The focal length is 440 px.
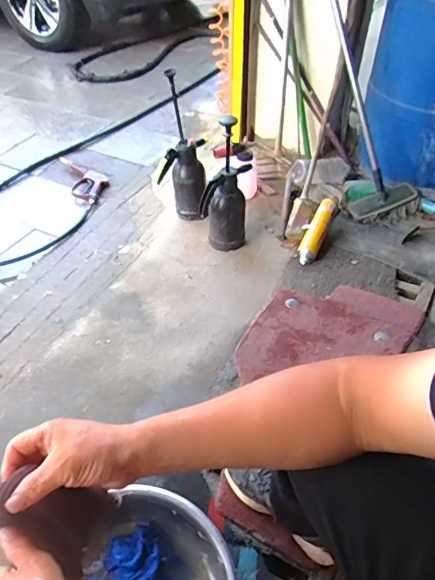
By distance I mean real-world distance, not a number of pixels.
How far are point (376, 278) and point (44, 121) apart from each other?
2061 mm

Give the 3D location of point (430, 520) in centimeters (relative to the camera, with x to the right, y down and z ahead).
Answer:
(23.2, 25.3, 46.1)

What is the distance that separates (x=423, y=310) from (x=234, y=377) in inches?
24.10

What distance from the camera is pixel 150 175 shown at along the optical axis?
2.042 metres

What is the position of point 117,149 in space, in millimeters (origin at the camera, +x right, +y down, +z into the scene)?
(-534, -724, 2377)

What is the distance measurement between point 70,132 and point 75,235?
0.945m

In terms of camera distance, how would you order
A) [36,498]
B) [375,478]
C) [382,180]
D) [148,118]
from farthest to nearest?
[148,118], [382,180], [375,478], [36,498]

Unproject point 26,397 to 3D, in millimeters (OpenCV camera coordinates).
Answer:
(-521, 294, 1145)

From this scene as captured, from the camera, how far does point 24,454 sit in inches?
16.78

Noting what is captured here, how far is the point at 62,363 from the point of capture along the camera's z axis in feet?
4.048

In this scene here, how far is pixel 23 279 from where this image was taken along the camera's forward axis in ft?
5.182

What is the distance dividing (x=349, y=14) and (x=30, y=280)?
1.473 metres

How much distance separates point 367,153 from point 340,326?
762 mm

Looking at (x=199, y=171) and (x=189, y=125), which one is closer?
(x=199, y=171)

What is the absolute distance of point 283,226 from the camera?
1.627 meters

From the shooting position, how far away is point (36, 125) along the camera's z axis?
249.5 cm

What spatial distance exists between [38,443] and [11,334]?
3.436 feet

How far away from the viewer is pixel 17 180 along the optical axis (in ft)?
6.857

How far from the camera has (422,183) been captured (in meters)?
1.653

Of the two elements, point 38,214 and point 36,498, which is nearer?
point 36,498

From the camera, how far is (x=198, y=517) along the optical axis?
2.608 ft

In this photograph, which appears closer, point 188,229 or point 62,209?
point 188,229

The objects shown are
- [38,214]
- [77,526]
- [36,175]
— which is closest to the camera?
[77,526]
